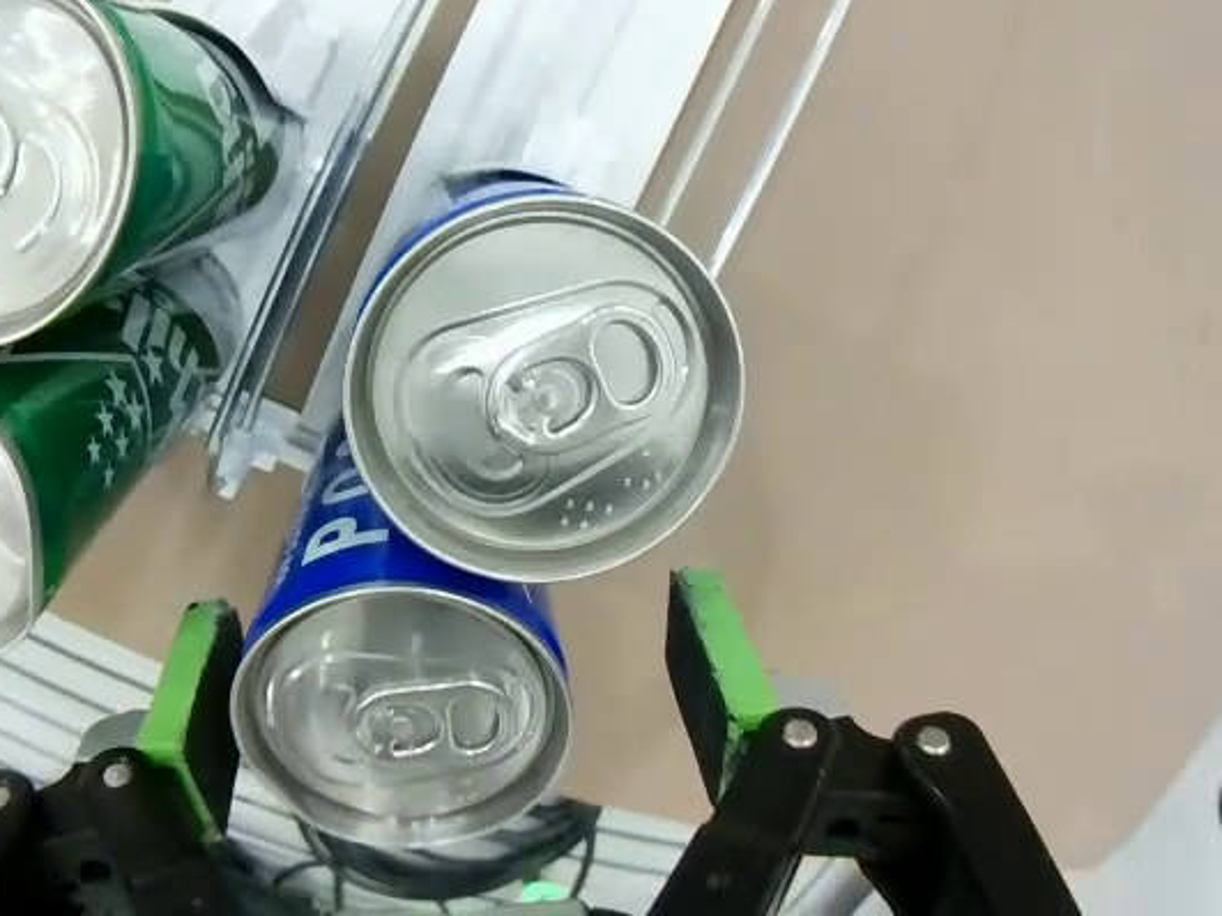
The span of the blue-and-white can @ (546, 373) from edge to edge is 5.1 centimetres.
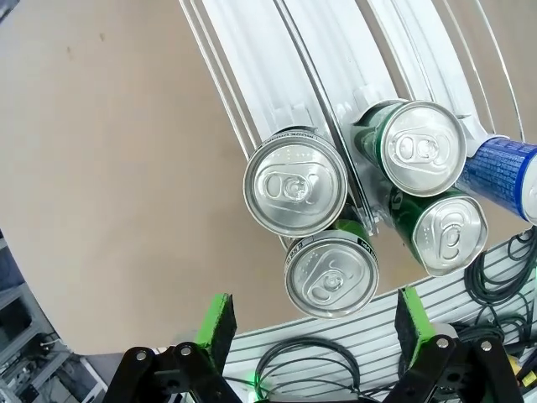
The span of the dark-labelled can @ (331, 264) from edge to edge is 5.4 centimetres.
